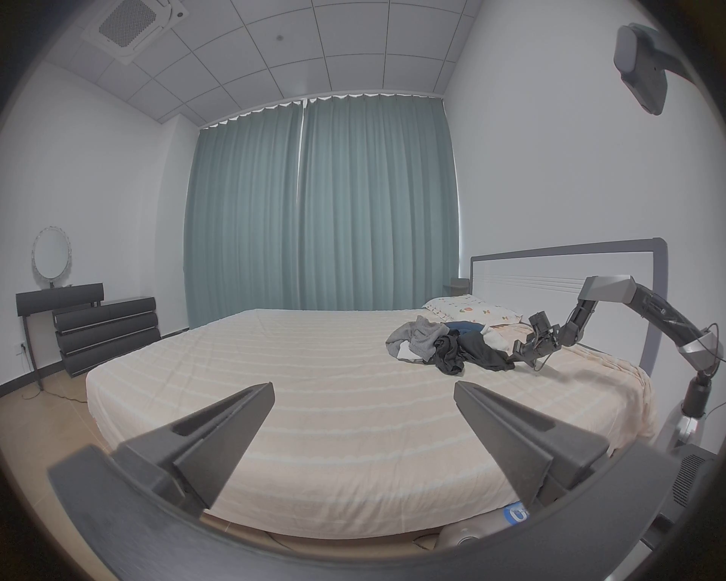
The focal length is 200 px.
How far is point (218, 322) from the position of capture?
1173 mm

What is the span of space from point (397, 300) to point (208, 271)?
7.388ft

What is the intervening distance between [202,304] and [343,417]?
2564 millimetres

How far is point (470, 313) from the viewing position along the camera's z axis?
1052 mm

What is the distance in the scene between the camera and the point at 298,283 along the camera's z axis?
195.6 centimetres

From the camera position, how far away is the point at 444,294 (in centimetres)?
197.2

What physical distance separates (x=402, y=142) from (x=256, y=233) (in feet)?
6.206

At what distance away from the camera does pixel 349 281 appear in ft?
6.433

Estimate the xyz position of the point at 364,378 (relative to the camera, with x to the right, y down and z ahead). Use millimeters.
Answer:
(8, 275, 578)

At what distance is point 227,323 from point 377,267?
54.92 inches

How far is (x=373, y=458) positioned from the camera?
28.6 centimetres

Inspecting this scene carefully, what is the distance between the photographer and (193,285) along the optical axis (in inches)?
79.81

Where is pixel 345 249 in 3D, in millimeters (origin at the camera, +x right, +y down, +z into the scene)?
(-170, -408, 1933)

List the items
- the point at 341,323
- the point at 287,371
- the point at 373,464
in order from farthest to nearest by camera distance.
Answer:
the point at 341,323, the point at 287,371, the point at 373,464

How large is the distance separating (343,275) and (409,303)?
28.75 inches

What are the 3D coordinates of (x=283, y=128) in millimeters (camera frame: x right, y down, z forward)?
(-932, -1918, 1816)

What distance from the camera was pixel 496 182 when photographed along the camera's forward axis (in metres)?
1.157

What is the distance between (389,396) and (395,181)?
6.495 feet

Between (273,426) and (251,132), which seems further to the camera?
(251,132)

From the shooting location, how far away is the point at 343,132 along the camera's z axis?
1.810 metres

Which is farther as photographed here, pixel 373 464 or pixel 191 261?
pixel 191 261

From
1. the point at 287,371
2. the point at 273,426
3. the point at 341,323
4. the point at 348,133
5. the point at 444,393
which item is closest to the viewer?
the point at 273,426

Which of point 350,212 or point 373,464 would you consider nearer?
point 373,464
